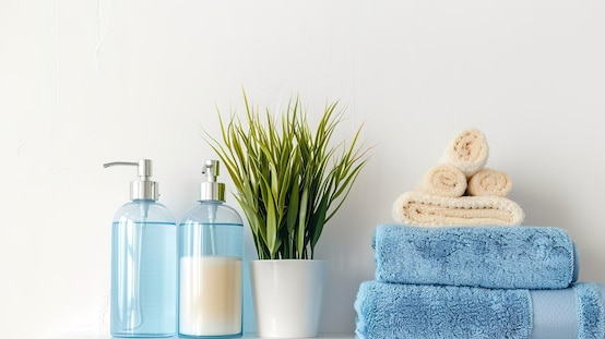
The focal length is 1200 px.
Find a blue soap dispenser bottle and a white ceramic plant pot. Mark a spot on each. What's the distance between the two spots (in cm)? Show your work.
Blue soap dispenser bottle: pixel (143, 262), depth ≈ 137.2 cm
White ceramic plant pot: pixel (287, 297), depth ≈ 136.0 cm
Offset across the image ≈ 17.0 cm
Depth offset = 137.2 - 136.0 = 1.2 cm
Distance = sqrt(offset across the image^2 + depth offset^2) = sqrt(17.0^2 + 1.2^2) = 17.0 cm
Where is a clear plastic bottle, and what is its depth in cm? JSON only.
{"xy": [211, 265], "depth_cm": 135.1}
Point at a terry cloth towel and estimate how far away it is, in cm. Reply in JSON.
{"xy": [483, 314], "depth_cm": 130.9}
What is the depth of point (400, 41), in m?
1.481
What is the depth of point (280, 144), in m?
1.397
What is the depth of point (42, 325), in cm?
144.7
